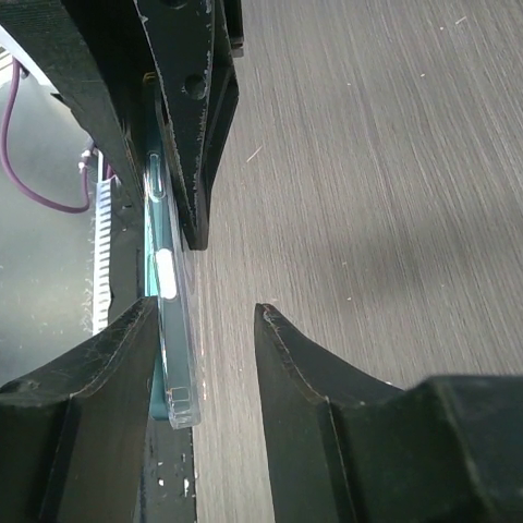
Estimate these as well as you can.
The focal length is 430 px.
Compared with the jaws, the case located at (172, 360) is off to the left.
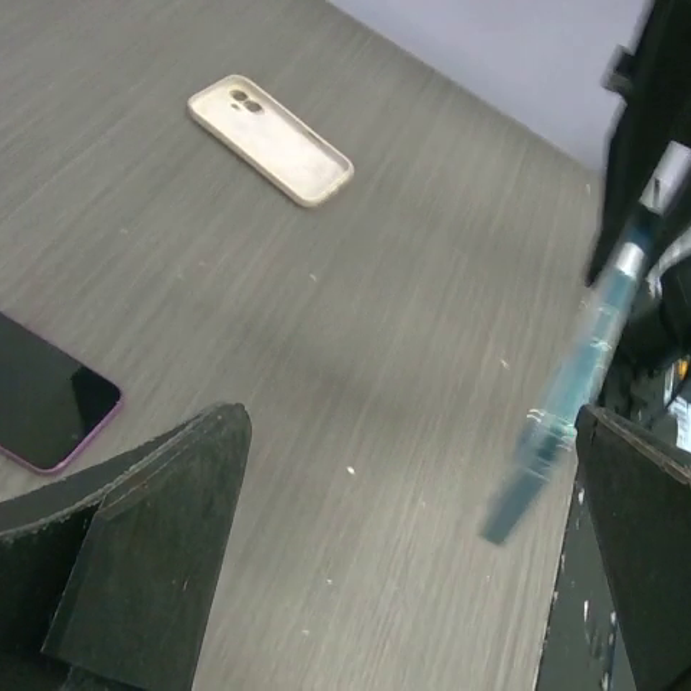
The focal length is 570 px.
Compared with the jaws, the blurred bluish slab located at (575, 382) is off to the right.
